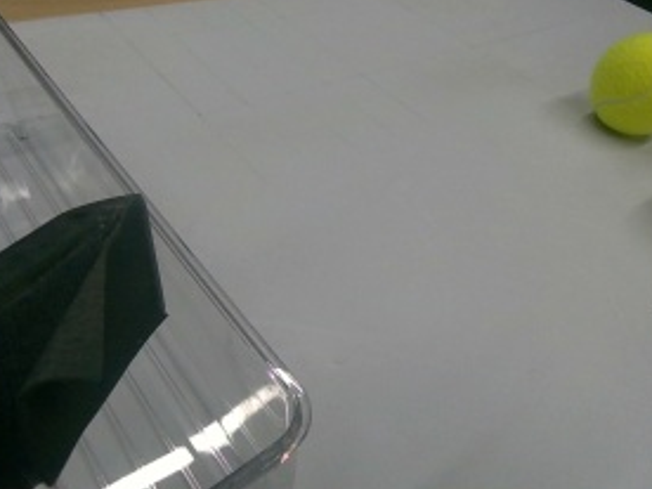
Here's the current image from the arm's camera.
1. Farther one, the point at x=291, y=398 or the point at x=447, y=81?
the point at x=447, y=81
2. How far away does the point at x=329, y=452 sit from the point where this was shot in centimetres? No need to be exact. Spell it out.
seventeen centimetres
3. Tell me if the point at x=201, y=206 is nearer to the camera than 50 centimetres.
yes
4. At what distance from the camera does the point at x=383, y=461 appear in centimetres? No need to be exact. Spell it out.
seventeen centimetres
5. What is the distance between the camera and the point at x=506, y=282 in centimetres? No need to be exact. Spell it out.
twenty-three centimetres
